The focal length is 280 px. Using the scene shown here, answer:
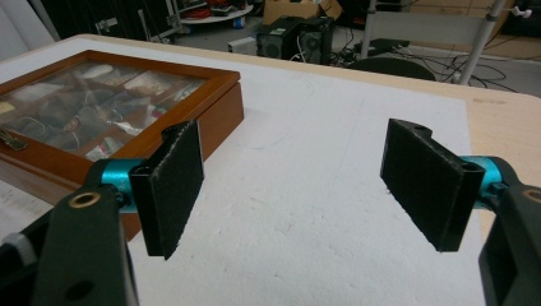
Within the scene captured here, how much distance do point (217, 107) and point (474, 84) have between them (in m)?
2.060

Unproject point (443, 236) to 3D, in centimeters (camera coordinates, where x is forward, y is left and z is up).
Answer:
(7.8, -4.9, -2.4)

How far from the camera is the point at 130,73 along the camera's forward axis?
352 mm

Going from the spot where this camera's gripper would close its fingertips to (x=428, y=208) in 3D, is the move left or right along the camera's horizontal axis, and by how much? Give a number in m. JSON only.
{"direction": "right", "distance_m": 0.039}

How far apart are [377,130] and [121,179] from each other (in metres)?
0.296

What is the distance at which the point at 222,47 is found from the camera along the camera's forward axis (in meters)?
2.430

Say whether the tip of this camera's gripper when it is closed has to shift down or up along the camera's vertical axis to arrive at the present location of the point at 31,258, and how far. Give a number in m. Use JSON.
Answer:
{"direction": "down", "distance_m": 0.018}

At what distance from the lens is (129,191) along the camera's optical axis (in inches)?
3.14

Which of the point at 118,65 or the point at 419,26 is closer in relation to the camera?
the point at 118,65

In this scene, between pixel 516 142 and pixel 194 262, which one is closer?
pixel 194 262

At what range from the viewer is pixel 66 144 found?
0.245 meters

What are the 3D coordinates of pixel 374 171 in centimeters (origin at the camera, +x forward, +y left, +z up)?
(27.3, -10.3, -1.9)

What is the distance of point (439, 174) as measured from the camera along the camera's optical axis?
7.8cm

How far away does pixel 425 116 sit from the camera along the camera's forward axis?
341mm

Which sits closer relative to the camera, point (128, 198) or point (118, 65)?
point (128, 198)

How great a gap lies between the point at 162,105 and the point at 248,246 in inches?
6.68

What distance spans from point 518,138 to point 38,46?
2.112 metres

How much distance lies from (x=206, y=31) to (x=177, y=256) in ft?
9.673

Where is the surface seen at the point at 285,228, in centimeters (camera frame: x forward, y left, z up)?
(22.8, -1.2, -6.3)

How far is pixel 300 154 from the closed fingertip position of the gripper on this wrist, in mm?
186

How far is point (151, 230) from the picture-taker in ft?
0.248

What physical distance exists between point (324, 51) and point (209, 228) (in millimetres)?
1770

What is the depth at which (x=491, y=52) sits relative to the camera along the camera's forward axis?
2.113m

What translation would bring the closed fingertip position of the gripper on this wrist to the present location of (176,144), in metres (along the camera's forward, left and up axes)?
(-0.026, 0.038, 0.009)

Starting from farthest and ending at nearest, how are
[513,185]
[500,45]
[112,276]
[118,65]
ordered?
[500,45] → [118,65] → [513,185] → [112,276]

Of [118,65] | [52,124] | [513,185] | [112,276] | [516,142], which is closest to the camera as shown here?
[112,276]

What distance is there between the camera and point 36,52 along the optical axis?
57.2 cm
